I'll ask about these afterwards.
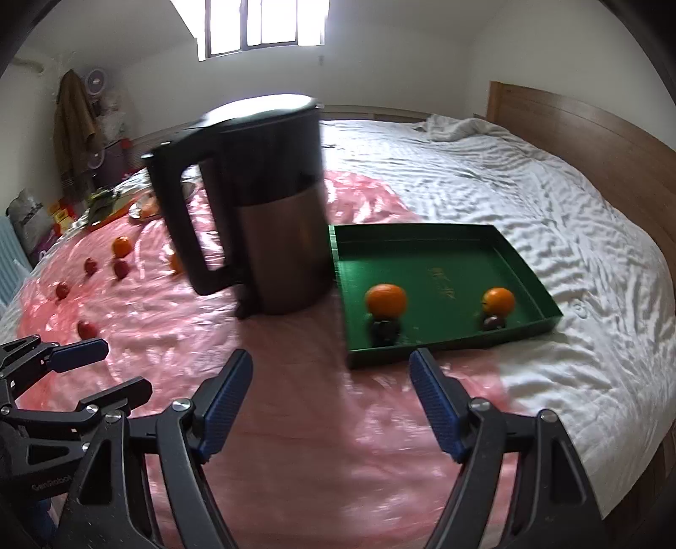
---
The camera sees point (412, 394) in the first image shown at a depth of 8.2 in.
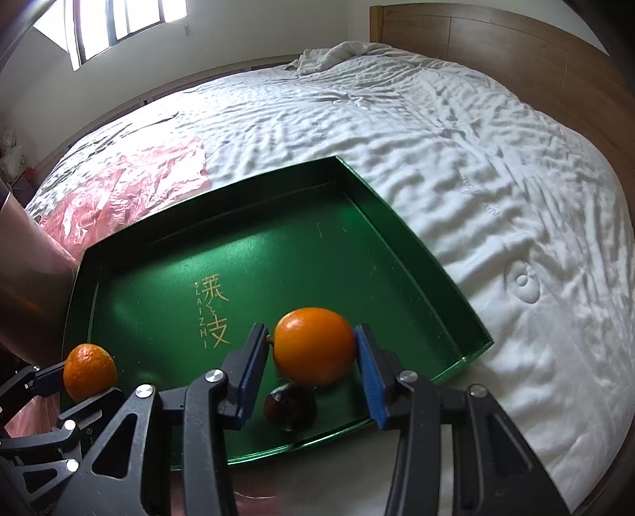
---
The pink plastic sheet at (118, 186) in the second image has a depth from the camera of 11.1 in.
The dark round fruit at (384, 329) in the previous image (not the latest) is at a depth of 10.2 in.
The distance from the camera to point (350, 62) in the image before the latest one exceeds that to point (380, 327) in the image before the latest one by 44.7 in.
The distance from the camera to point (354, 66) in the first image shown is 56.1 in.
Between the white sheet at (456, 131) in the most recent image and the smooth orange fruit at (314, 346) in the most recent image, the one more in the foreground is the smooth orange fruit.
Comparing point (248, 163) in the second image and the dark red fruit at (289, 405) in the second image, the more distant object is point (248, 163) in the second image.
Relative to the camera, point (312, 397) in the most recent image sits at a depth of 4.6 in.
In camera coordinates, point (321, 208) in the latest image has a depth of 9.1 in.
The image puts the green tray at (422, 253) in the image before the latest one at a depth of 15.3 in.
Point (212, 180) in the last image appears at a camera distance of 10.6 in.
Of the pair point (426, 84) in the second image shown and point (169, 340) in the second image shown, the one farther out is point (426, 84) in the second image shown.
